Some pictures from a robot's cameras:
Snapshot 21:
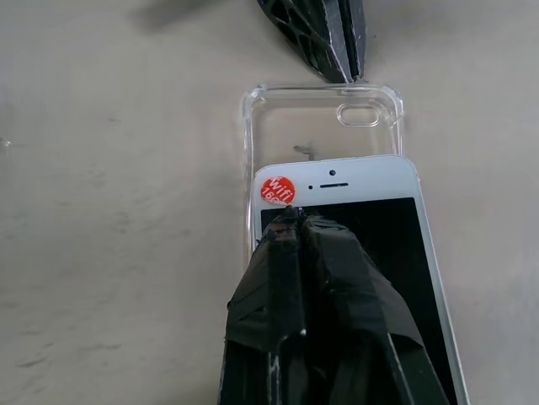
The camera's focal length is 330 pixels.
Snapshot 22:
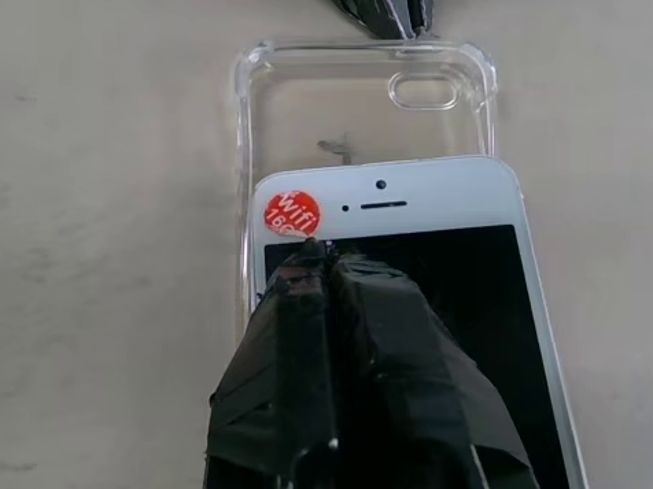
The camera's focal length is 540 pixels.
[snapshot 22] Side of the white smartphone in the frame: right.
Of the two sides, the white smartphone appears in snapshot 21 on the right.
